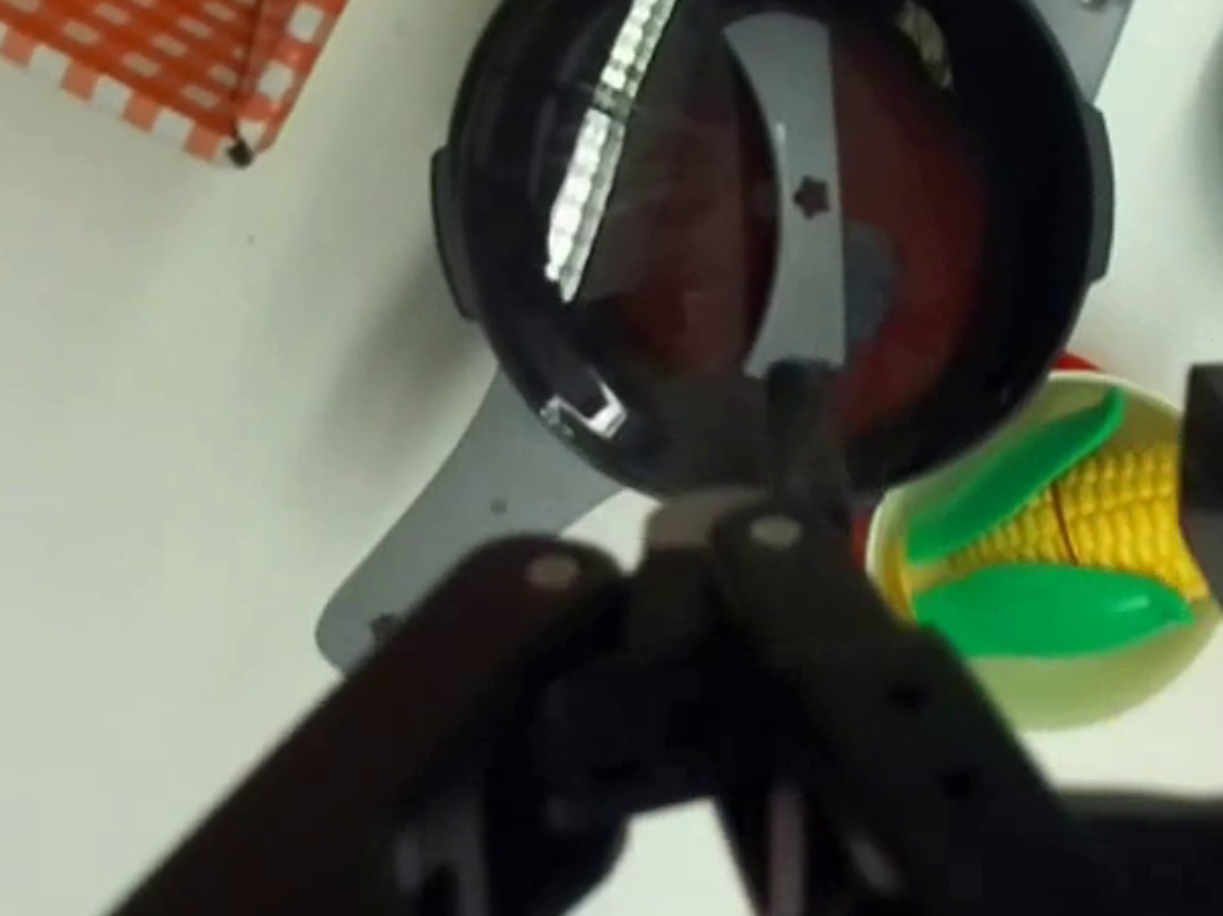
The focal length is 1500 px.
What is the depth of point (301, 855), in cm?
8.9
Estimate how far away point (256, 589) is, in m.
0.357
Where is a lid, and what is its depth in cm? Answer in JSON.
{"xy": [714, 160], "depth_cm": 27.2}
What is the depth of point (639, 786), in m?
0.120
